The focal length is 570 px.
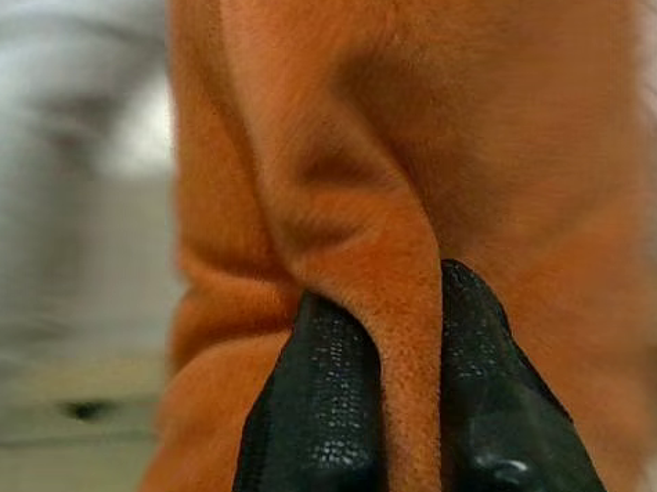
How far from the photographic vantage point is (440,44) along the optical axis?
0.079 metres

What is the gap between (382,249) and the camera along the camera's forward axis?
2.84 inches

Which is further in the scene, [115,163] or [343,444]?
[115,163]

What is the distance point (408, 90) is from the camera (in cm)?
8.0

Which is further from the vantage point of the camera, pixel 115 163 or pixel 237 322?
pixel 115 163

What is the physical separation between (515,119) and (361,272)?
4.5cm

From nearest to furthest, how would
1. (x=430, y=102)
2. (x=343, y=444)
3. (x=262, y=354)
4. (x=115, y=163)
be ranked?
(x=343, y=444) < (x=430, y=102) < (x=262, y=354) < (x=115, y=163)

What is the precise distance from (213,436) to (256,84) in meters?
0.059

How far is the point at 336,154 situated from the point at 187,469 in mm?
61

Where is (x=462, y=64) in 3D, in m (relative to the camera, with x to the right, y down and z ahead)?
(0.020, -0.028, 0.083)

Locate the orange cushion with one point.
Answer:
[382,122]

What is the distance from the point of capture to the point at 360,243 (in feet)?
0.240

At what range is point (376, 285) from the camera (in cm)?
7.0

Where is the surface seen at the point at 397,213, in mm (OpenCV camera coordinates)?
(9, -4, 74)

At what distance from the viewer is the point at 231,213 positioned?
4.14 inches

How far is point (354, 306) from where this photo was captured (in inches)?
2.73

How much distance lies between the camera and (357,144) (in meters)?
0.075
